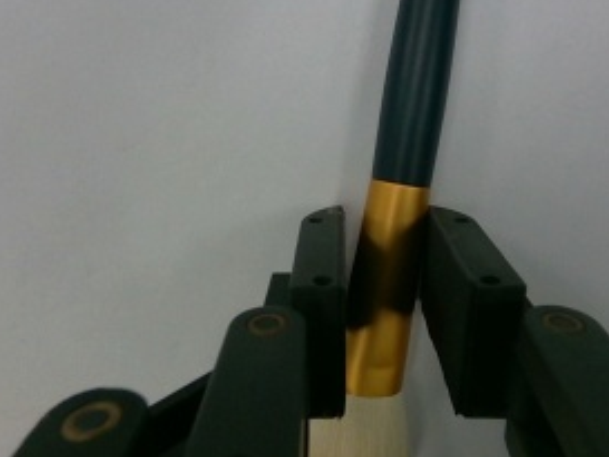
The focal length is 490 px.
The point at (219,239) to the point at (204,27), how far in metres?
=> roughly 0.045 metres
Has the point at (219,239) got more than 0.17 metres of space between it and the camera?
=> no
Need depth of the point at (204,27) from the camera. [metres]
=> 0.102 metres or so.
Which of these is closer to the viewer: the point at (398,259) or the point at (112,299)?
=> The point at (398,259), I think.
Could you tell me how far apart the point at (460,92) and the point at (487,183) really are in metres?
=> approx 0.021 metres
